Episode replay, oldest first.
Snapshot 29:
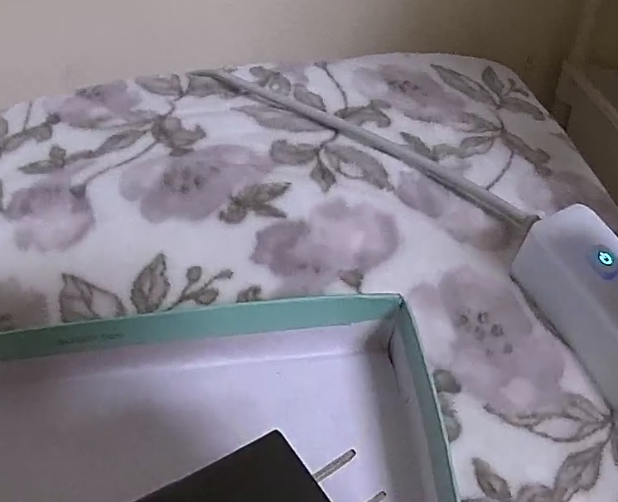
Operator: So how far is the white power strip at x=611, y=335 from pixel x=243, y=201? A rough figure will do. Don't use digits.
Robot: Eighteen centimetres
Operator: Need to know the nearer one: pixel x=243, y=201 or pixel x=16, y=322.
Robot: Pixel x=16, y=322
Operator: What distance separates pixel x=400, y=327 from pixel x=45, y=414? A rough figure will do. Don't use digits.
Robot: Fourteen centimetres
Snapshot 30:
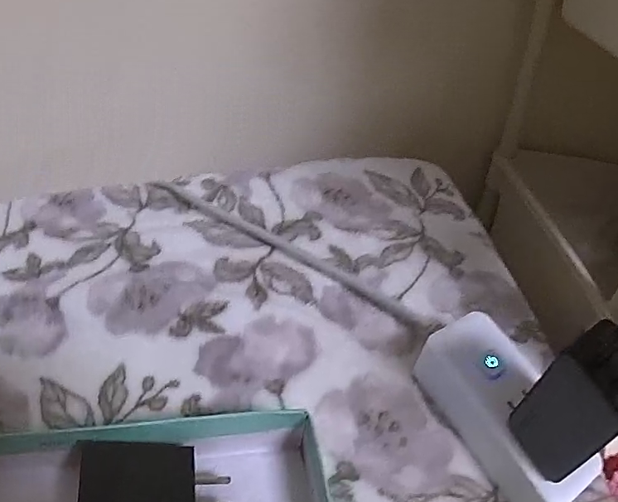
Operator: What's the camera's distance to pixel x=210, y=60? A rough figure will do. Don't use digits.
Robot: Thirty-eight centimetres
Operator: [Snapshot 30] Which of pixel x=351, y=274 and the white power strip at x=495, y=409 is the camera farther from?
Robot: Pixel x=351, y=274
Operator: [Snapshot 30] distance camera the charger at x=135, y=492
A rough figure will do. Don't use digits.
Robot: Nineteen centimetres
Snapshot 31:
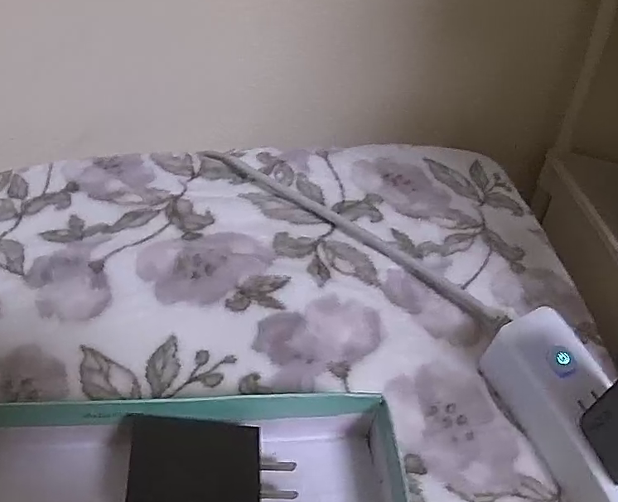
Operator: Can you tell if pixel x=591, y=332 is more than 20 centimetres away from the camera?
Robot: Yes
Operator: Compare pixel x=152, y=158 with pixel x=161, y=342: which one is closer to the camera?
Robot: Pixel x=161, y=342
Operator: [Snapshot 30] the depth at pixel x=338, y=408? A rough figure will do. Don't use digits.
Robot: Twenty-six centimetres
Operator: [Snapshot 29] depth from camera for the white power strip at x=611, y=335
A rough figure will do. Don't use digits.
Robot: Nineteen centimetres
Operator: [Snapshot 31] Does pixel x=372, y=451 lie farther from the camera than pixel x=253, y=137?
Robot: No
